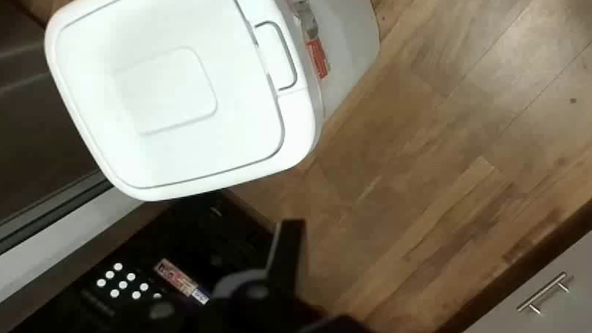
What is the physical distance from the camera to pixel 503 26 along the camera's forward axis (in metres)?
1.129

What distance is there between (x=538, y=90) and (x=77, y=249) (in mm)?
1065

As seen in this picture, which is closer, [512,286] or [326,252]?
[512,286]

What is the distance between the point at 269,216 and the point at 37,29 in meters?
0.780

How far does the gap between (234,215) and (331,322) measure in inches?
56.43

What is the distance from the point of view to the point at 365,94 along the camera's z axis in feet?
4.250

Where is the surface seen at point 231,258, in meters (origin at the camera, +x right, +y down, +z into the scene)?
(-0.163, 0.238, 1.407)

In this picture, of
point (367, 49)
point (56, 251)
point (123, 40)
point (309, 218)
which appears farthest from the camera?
point (309, 218)

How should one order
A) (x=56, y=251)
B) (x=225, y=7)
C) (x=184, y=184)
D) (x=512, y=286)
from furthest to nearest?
1. (x=512, y=286)
2. (x=56, y=251)
3. (x=184, y=184)
4. (x=225, y=7)

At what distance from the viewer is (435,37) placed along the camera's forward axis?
1.187 metres

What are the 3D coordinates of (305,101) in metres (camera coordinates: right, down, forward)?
(0.013, -0.086, 0.726)

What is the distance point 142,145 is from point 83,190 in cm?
54.4

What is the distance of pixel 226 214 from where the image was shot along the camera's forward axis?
1.506 meters

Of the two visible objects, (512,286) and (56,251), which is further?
(512,286)

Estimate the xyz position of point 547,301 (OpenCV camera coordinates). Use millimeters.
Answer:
(503, 271, 1030)

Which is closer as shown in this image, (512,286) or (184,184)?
(184,184)

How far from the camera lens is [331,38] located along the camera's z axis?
2.892ft

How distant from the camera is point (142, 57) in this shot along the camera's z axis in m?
0.782

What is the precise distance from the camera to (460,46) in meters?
1.174

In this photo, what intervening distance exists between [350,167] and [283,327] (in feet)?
4.218

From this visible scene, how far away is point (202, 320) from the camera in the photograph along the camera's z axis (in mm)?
115

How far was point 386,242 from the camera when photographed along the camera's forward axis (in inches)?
56.16

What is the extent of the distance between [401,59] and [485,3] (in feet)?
0.711
